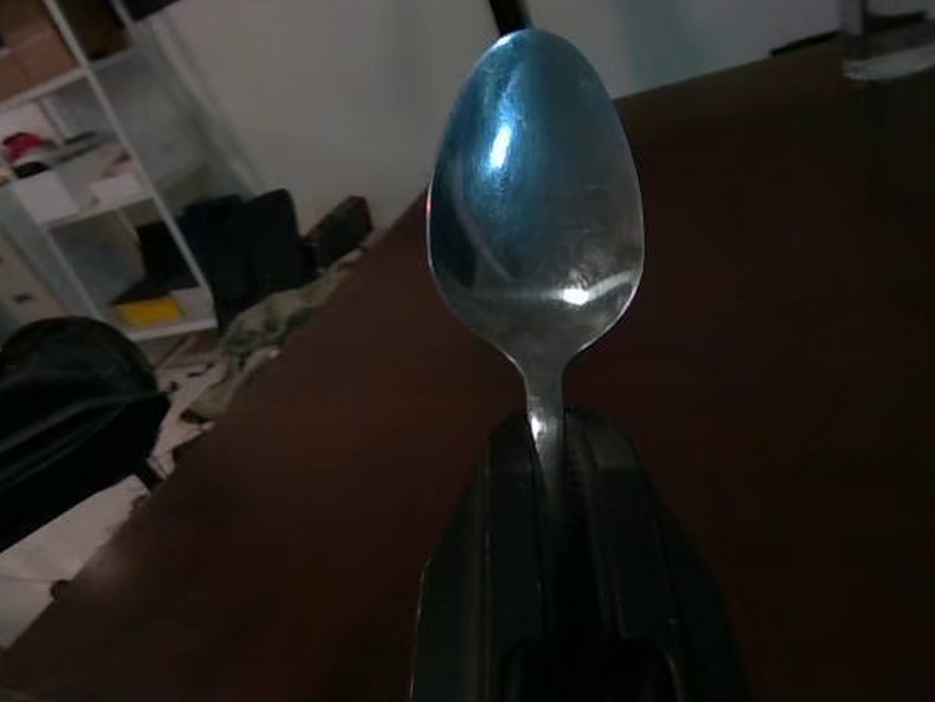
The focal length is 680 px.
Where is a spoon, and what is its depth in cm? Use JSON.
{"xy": [536, 228], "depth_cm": 12.1}
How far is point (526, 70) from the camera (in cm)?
12.5
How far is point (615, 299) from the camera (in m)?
0.121
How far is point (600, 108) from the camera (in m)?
0.129
